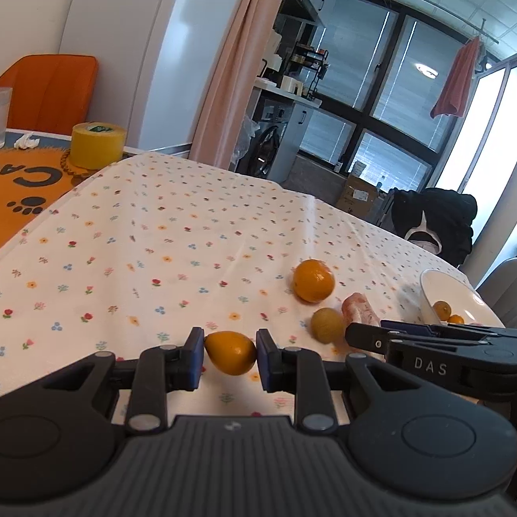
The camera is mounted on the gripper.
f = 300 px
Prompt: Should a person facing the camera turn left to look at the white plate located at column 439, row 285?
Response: yes

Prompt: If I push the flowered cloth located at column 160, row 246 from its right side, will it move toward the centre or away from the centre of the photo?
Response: away from the centre

